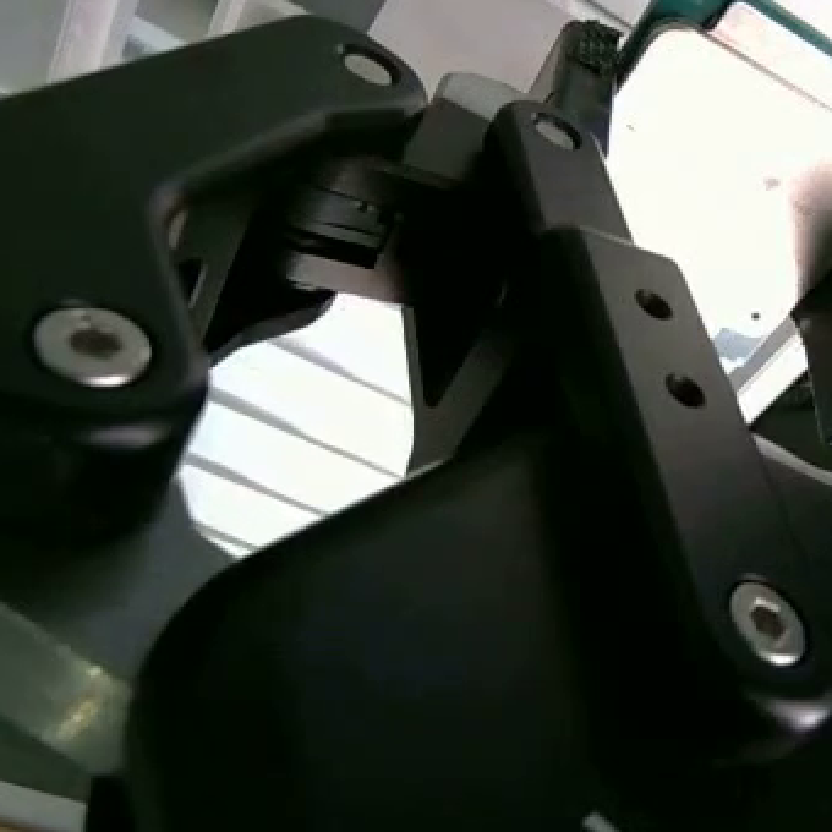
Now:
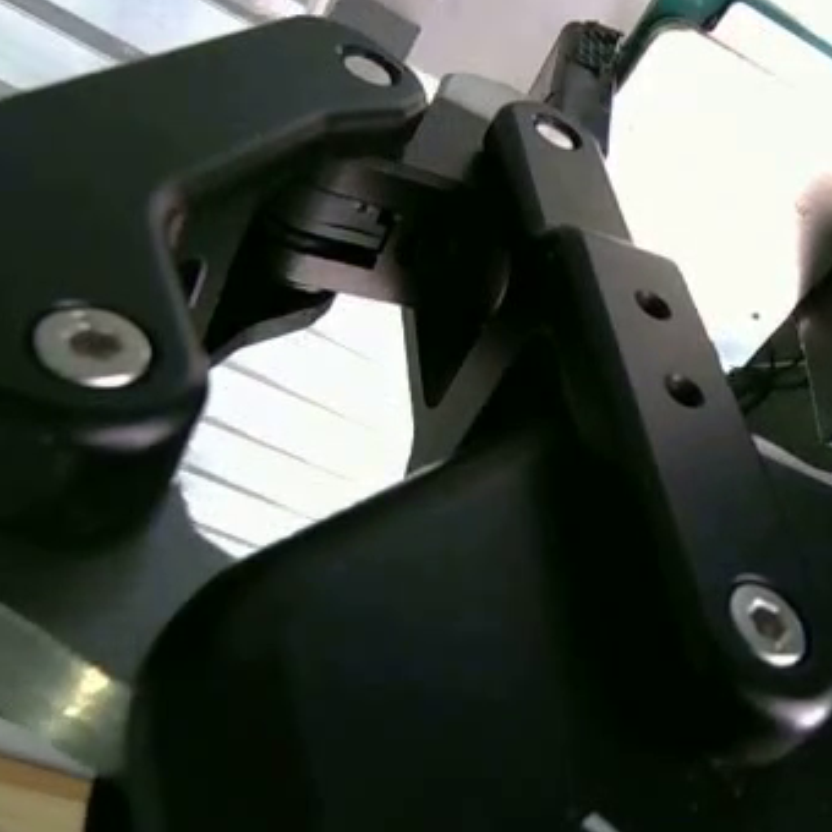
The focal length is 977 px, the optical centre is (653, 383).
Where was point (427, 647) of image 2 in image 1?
on the gripper
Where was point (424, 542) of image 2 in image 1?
on the gripper
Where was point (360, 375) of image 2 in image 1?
[303, 457]
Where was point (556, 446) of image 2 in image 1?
on the gripper
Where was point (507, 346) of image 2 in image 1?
on the gripper
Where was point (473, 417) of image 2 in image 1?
on the gripper
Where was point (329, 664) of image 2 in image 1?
on the gripper
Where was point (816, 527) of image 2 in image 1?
on the gripper
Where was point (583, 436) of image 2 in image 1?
on the gripper
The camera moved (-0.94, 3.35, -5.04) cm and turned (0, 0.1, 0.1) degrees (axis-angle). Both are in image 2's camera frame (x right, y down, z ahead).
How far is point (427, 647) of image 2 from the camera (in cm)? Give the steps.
In image 1: it moves with the camera, so can't triangulate
Depth by eye ≈ 6.4 cm
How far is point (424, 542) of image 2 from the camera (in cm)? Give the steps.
In image 1: it moves with the camera, so can't triangulate
Depth by eye ≈ 7.0 cm
